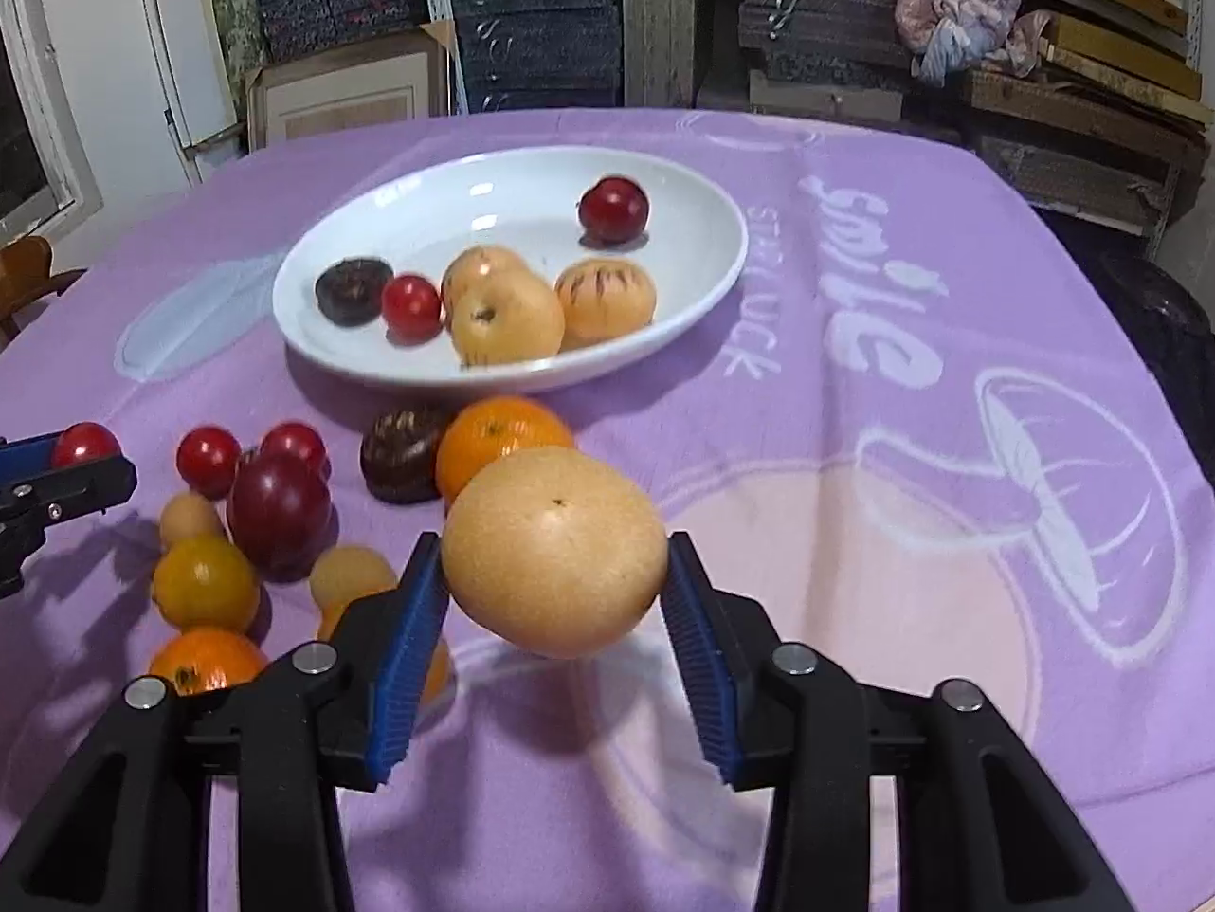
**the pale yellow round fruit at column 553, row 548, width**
4.3 centimeters.

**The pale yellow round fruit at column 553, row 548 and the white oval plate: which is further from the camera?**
The white oval plate.

